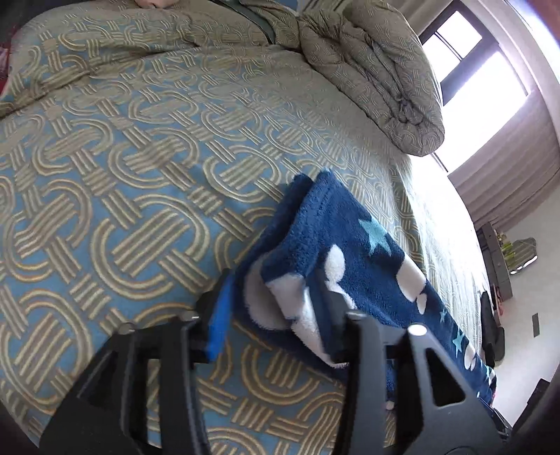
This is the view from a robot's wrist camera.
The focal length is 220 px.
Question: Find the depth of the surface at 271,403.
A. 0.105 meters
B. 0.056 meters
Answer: A

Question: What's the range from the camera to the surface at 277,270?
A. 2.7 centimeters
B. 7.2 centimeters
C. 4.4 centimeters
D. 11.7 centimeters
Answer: D

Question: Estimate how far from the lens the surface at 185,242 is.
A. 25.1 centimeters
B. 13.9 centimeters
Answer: B

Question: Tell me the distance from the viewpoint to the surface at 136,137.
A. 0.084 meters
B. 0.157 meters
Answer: B

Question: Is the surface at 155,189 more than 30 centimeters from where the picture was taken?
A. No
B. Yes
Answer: A

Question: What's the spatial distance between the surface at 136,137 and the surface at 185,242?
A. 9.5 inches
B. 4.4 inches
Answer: B

